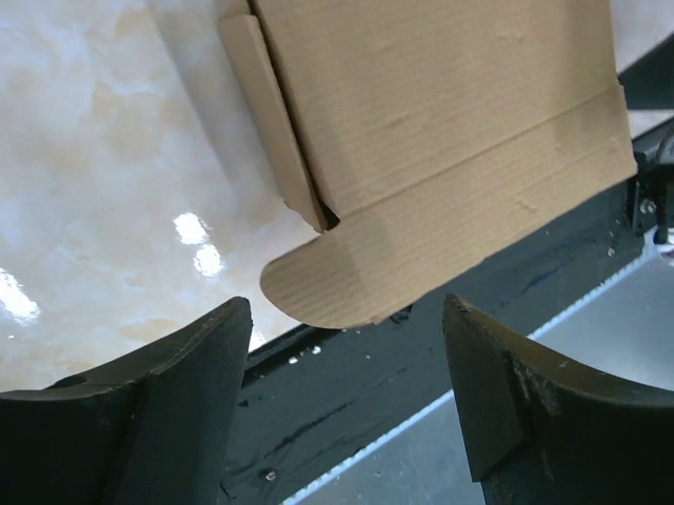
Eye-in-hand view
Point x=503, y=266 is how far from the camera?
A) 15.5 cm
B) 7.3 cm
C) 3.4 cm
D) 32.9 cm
D) 32.9 cm
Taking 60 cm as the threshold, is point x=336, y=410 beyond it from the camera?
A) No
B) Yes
A) No
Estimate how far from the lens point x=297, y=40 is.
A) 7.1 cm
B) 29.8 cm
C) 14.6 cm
C) 14.6 cm
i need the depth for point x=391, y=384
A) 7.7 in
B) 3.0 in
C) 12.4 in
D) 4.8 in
C) 12.4 in
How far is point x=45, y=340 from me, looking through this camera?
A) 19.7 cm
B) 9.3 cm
A) 19.7 cm
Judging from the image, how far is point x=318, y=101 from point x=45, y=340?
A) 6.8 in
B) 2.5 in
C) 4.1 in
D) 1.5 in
A) 6.8 in
